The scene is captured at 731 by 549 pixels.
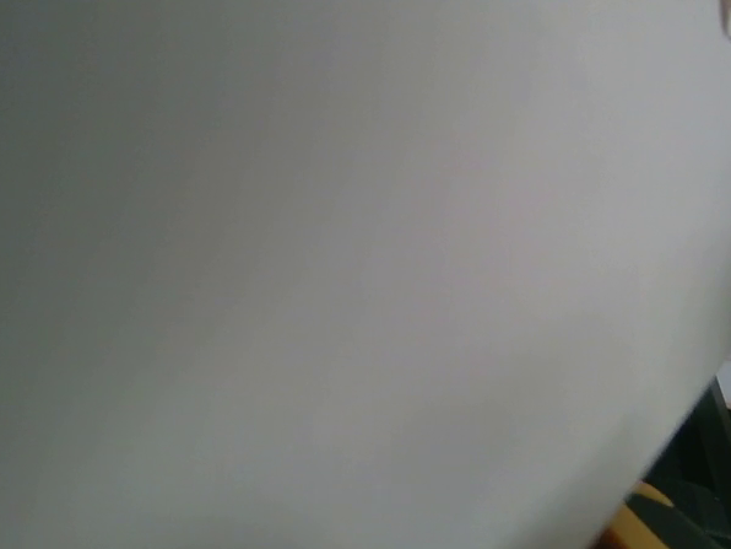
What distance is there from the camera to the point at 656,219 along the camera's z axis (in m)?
0.063

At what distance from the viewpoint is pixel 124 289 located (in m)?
0.030

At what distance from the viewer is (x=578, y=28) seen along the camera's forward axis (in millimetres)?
59

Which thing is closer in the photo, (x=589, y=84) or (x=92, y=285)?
(x=92, y=285)

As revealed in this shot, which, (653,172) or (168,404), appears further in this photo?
(653,172)

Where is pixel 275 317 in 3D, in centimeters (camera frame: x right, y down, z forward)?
(-0.7, 0.3, 3.5)

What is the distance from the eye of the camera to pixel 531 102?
0.052 meters

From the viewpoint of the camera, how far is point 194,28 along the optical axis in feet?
0.113

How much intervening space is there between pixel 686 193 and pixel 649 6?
2.9cm

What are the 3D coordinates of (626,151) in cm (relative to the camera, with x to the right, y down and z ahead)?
(3.3, -1.6, 6.0)

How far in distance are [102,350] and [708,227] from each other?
0.265 ft

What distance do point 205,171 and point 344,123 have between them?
0.012 m

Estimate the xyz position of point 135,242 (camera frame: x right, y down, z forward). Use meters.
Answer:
(-0.015, -0.002, 0.031)

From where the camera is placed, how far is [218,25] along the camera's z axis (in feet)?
0.116

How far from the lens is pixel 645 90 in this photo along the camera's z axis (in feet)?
0.214

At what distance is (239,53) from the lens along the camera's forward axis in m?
0.036

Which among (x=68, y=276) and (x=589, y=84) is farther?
(x=589, y=84)

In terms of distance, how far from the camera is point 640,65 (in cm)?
6.6

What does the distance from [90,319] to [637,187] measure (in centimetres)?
6.2
